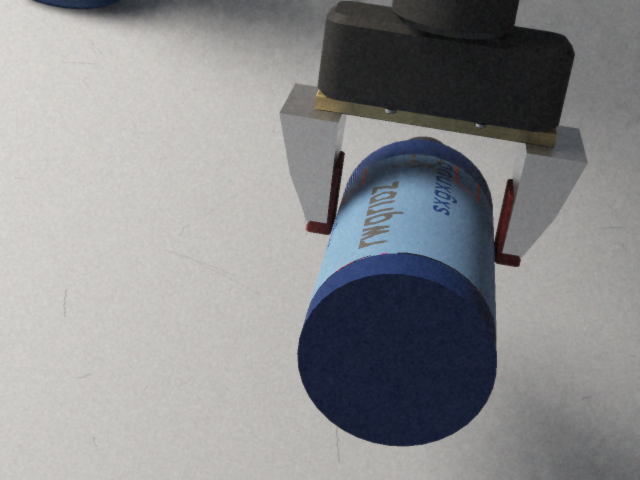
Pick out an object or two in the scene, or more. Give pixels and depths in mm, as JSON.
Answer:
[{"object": "bottle", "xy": [405, 299], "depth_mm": 348}]

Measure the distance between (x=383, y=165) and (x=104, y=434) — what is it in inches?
6.65

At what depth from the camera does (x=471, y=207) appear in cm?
41.6

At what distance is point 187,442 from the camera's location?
19.05 inches

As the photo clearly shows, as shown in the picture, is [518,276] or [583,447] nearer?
[583,447]

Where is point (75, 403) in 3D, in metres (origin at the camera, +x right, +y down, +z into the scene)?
(-0.108, 0.072, 0.480)

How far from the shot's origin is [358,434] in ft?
1.218

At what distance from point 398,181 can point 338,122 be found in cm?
3.5

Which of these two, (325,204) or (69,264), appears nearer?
(325,204)

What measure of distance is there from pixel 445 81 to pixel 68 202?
0.252m

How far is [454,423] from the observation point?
1.195ft

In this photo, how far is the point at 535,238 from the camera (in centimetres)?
41.9

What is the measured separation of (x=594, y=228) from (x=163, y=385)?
0.336 m

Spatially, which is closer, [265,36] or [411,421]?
[411,421]

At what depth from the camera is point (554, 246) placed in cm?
68.3

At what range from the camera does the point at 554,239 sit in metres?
0.688

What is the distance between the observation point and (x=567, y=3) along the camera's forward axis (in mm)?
954

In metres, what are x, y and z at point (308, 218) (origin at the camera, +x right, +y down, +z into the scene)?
(-0.005, -0.009, 0.431)
